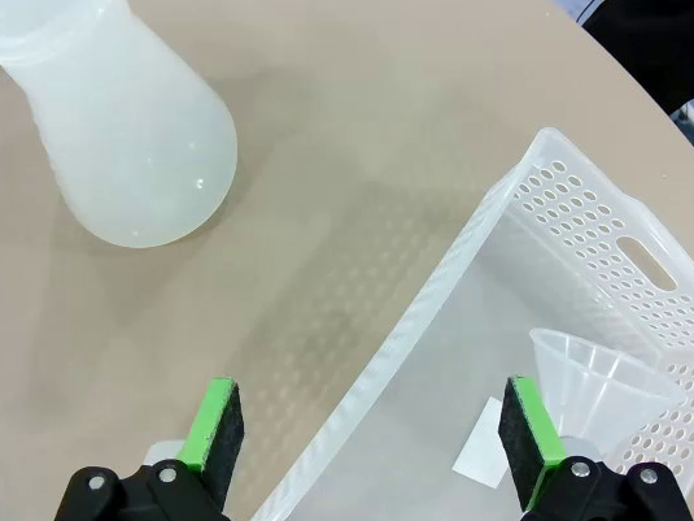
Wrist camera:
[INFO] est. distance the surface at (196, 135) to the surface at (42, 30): 10.5 cm
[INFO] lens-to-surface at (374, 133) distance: 28.0 cm
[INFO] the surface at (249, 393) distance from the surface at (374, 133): 16.9 cm
